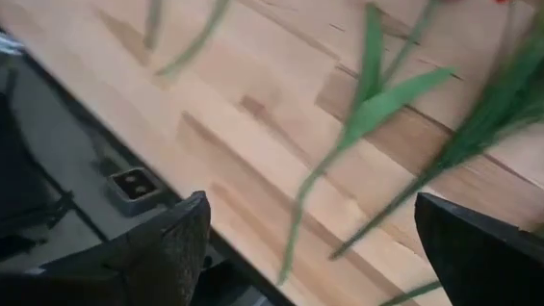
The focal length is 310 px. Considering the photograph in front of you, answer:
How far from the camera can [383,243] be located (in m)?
0.258

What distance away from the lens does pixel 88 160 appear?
185.7cm

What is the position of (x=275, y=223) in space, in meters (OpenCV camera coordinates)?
(0.004, 0.070, 0.310)

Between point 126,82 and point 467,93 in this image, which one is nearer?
point 467,93

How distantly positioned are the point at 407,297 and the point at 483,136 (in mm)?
149

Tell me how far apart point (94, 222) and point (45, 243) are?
0.724 m

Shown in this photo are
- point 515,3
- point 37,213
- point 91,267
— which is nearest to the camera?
point 91,267

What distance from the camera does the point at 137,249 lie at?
0.067 metres

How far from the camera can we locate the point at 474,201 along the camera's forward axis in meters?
0.217

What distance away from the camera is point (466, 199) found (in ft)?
0.719

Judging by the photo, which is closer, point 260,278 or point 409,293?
point 409,293

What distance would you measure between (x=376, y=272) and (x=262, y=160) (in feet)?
0.475

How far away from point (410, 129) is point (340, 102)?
0.194 feet

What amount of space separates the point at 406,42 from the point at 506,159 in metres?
0.106

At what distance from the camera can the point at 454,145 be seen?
21.1cm

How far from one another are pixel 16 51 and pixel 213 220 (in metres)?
0.408

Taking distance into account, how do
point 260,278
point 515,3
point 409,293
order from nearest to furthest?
point 515,3 < point 409,293 < point 260,278

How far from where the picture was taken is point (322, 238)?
28.7 centimetres

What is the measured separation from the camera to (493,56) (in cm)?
19.4

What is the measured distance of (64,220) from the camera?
2.144m

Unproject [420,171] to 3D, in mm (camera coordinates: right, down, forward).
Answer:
(114, 14, 231)

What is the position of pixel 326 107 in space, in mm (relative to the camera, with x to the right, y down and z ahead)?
(47, -38, 259)

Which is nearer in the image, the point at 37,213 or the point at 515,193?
the point at 515,193
